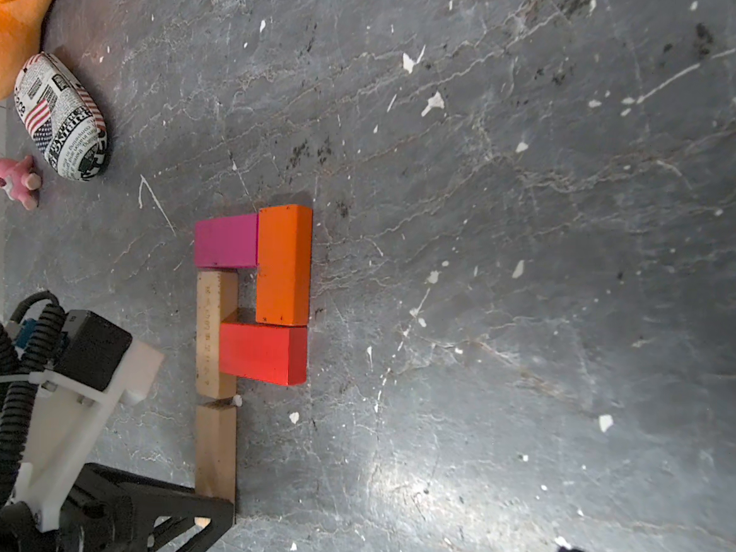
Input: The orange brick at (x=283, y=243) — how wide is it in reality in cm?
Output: 3 cm
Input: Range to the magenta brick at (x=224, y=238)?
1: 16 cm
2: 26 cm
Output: 2
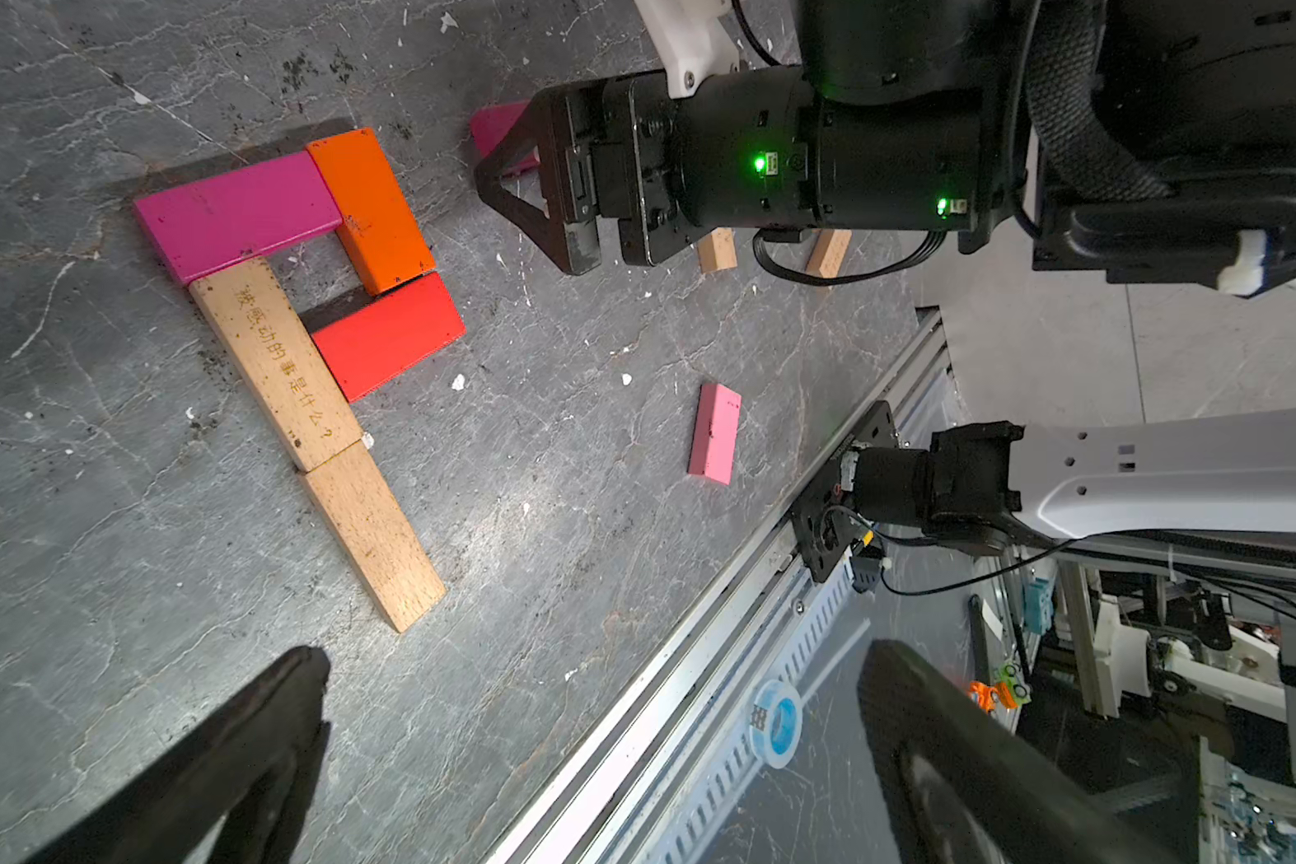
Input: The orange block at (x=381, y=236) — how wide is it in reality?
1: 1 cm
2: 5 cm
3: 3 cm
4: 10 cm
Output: 3
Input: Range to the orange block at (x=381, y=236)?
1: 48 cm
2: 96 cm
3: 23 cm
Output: 3
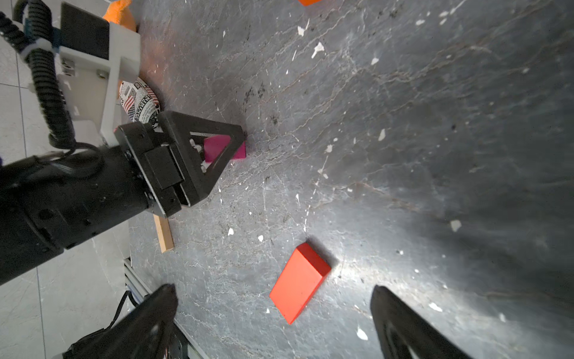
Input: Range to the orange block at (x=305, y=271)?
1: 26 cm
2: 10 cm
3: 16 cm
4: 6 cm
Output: 3
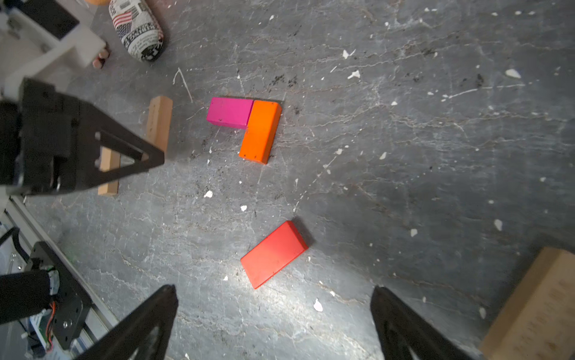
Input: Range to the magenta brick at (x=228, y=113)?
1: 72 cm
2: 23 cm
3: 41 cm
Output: 2
